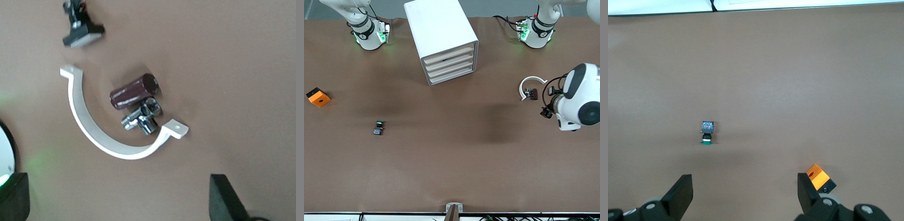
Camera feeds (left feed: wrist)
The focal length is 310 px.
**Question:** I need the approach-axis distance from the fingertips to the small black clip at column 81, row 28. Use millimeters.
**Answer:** 237 millimeters

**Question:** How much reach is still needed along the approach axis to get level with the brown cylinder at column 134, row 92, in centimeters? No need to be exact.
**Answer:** 22 centimeters

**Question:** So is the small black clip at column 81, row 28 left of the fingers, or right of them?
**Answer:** left

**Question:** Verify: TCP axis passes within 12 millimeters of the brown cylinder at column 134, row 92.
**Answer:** no

